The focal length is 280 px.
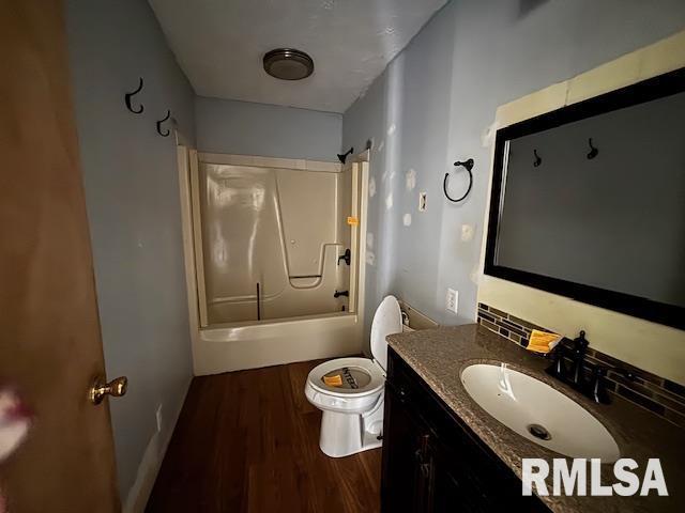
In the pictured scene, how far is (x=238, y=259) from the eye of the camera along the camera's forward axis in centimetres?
295

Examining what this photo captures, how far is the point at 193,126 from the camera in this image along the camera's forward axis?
2.48 m

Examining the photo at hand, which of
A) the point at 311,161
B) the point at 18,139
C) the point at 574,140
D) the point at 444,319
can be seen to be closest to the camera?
the point at 18,139

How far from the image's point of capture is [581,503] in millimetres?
494

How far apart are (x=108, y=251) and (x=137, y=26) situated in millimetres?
1104

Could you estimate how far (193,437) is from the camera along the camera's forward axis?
5.56ft

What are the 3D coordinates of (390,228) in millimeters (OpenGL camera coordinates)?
(353, 210, -2049)

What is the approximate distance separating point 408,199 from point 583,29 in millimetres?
1063

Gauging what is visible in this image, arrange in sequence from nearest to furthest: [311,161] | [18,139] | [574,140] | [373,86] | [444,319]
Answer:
[18,139] → [574,140] → [444,319] → [373,86] → [311,161]

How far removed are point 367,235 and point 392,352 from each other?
1.45 metres

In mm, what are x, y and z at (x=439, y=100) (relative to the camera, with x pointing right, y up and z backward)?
(519, 835, -1481)

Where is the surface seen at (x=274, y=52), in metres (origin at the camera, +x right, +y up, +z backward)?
(-0.45, 1.36, -1.84)

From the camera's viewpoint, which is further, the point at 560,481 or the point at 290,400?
the point at 290,400

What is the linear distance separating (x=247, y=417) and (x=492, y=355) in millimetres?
1634

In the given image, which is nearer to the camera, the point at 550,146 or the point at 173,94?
the point at 550,146

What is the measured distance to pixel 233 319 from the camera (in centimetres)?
300

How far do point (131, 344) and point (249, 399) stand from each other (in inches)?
43.7

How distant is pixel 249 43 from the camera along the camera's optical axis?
1.76 meters

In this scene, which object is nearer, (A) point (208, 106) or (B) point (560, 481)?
(B) point (560, 481)

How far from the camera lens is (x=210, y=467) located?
1.50 m

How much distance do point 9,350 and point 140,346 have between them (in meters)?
1.00

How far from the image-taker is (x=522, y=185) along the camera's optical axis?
1.08 meters

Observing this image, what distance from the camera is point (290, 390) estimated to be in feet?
7.02
